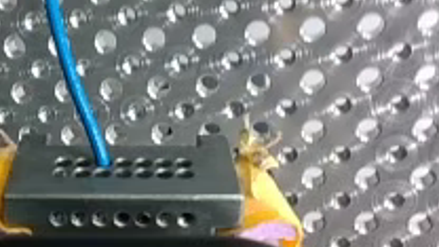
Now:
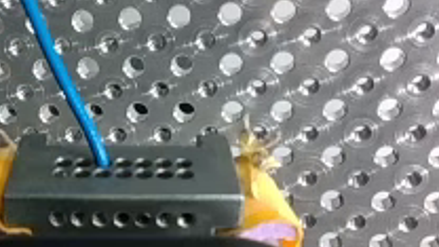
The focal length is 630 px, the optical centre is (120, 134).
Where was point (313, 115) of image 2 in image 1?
out of view
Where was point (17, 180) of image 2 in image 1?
on the gripper
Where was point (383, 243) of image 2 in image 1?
out of view
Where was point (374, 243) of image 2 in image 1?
out of view
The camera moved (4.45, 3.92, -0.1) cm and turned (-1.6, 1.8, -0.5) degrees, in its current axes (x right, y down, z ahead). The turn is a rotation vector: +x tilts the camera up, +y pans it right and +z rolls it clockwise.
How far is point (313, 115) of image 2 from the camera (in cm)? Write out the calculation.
Match in image 1: out of view, so can't triangulate
Depth ≈ 25.6 cm
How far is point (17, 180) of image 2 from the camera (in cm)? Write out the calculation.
Match in image 1: it moves with the camera, so can't triangulate
Depth ≈ 12.9 cm
